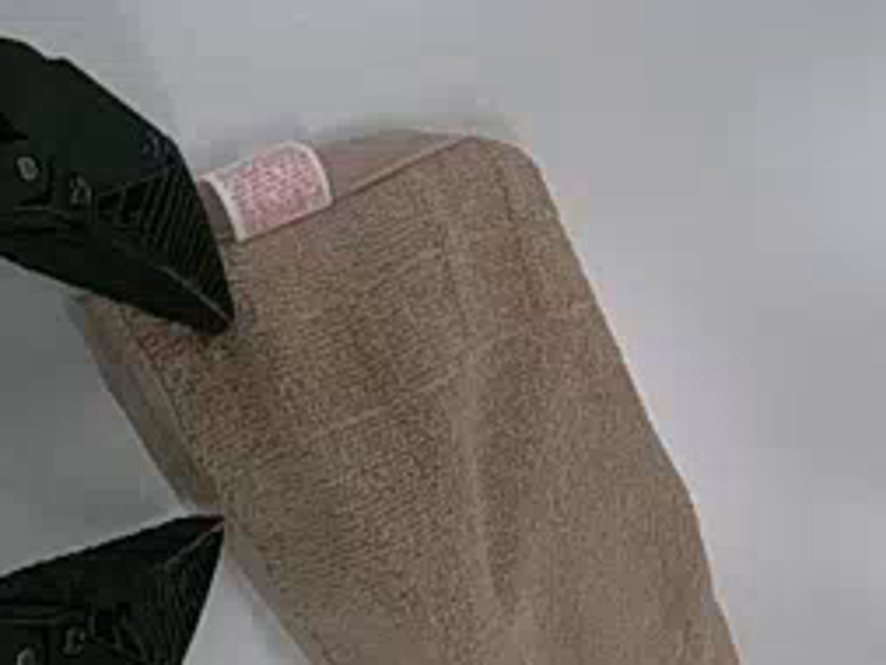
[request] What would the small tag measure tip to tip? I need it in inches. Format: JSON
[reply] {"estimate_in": 1.1}
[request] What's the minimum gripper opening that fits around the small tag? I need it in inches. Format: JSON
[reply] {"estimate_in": 0.7}
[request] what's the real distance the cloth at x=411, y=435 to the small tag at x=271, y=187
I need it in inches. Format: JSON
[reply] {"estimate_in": 2.9}
